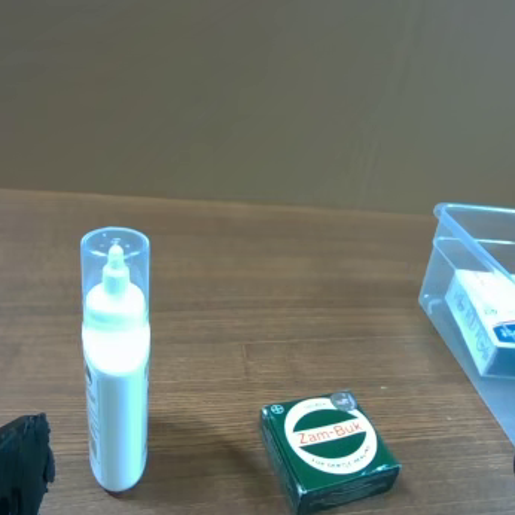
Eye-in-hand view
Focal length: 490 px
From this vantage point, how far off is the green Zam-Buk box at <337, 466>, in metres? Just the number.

0.268

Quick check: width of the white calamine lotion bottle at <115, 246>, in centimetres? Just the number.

2.7

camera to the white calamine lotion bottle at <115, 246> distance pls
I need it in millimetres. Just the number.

206

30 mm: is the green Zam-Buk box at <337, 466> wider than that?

yes

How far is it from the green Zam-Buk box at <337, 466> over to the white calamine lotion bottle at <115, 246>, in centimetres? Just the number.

16.8

